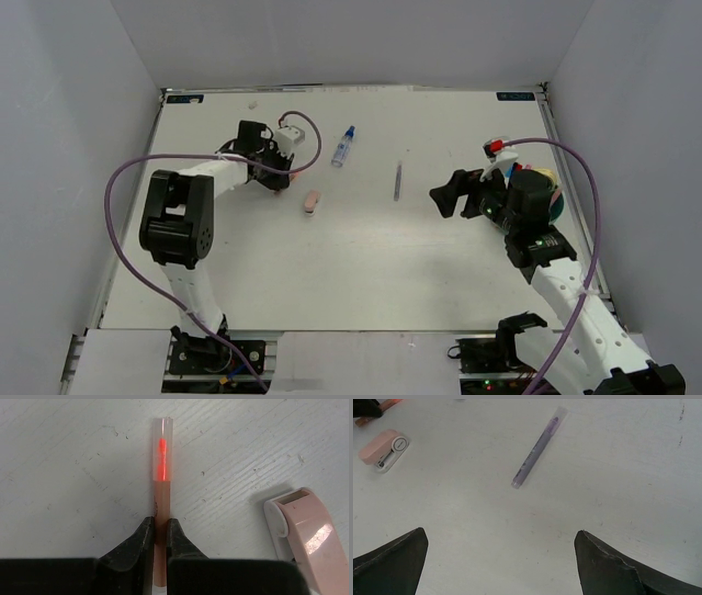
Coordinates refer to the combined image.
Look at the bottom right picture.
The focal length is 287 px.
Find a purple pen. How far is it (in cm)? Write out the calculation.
Pixel: (538, 448)
Endpoints: (514, 486), (564, 407)
Size in the image = √((564 − 514)² + (486 − 407)²) = 93 px
Real size ≈ 12.5 cm
Distance = focal length × real size ÷ size in the image = 287 × 12.5 ÷ 93 = 38.6 cm
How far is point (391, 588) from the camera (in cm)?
10.8
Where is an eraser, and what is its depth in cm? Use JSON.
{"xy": [384, 450], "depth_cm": 40.7}
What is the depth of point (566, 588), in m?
0.302
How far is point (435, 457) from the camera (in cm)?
41.0
